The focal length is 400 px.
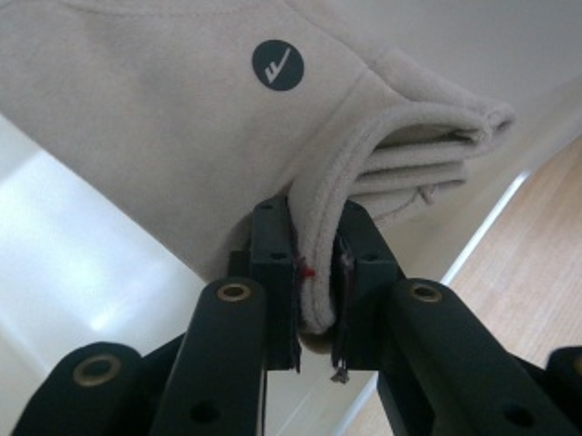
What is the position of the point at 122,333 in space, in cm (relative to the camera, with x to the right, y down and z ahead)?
(-8.8, 6.0, 20.1)

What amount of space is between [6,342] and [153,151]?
14.9 cm

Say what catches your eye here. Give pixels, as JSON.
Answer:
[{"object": "small dark round logo", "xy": [277, 64]}]

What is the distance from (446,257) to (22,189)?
25.2 cm

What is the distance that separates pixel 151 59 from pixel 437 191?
0.108 metres

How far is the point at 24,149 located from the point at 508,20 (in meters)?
0.342

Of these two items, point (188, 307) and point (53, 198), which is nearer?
point (188, 307)

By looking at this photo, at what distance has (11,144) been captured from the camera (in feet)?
0.788

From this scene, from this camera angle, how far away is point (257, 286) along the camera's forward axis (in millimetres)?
74

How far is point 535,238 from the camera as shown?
22.9 cm

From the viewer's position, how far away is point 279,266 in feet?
0.255

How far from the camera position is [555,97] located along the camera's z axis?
0.267 m

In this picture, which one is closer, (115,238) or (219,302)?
(219,302)

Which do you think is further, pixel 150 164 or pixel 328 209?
pixel 150 164

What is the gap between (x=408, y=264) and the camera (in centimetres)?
21.8

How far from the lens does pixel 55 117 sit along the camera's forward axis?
123 millimetres

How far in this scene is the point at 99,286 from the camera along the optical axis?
8.29 inches

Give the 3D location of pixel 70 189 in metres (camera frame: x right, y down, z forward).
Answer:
(-0.134, -0.017, 0.231)
